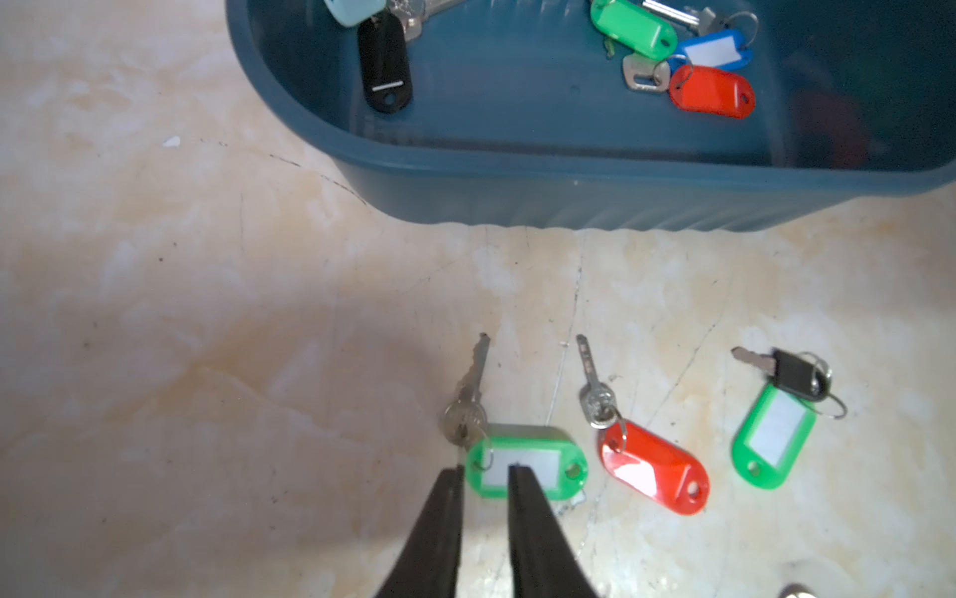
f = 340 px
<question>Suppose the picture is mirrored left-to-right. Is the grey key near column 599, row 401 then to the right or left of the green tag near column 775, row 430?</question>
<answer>Right</answer>
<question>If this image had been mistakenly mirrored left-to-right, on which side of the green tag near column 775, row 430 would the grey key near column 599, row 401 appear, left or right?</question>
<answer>Right</answer>
